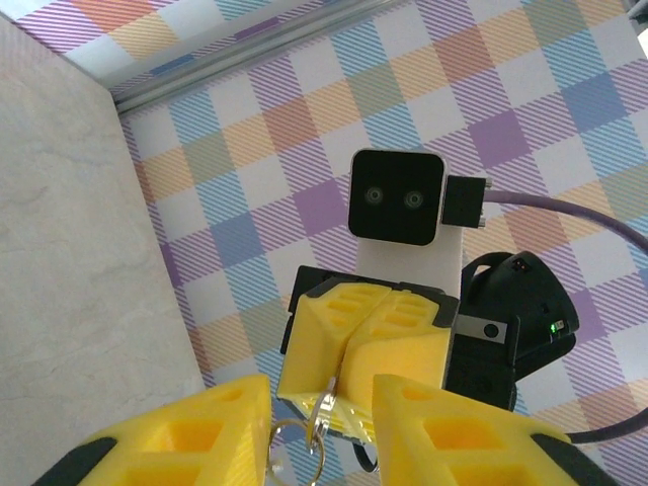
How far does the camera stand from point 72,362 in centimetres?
42.2

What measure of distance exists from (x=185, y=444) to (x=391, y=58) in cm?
81.4

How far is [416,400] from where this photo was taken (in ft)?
0.25

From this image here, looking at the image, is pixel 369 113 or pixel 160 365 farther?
pixel 369 113

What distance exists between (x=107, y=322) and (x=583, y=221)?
794 millimetres

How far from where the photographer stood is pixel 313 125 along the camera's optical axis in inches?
30.49

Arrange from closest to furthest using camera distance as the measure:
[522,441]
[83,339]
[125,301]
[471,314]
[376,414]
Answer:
[522,441] → [376,414] → [471,314] → [83,339] → [125,301]

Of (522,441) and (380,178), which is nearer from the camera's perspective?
(522,441)

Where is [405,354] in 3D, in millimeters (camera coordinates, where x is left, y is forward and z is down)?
(-24, 107, 30)

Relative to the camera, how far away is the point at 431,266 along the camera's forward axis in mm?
185

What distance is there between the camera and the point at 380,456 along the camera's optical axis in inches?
3.33

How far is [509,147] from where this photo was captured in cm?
73.5

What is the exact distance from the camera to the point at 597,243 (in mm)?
713

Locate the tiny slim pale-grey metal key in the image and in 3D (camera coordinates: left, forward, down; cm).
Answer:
(322,411), at (-0.1, 9.4, 4.0)

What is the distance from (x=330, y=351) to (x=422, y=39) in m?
0.80

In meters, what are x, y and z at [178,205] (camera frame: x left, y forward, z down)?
(0.278, 0.792, -0.079)

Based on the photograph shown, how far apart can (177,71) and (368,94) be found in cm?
37.3

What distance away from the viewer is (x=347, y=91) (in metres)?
0.77
